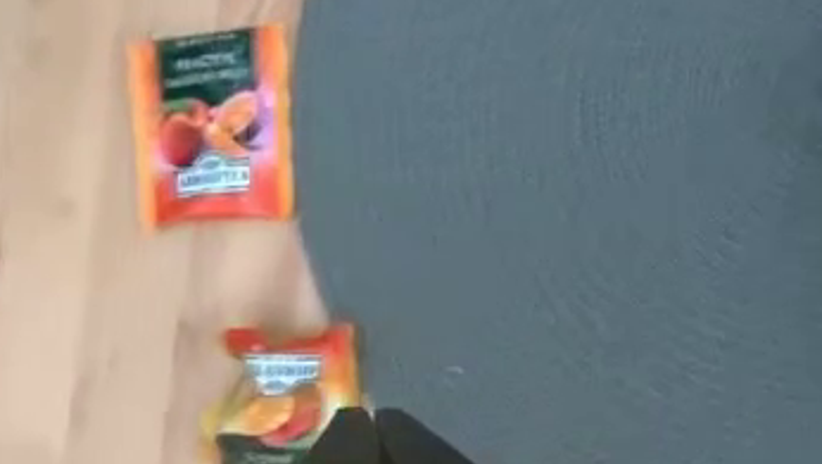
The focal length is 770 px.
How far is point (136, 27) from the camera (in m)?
0.32
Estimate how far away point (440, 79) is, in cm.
28.1
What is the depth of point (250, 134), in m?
0.30
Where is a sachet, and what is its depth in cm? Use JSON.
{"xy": [286, 400], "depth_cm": 29.1}
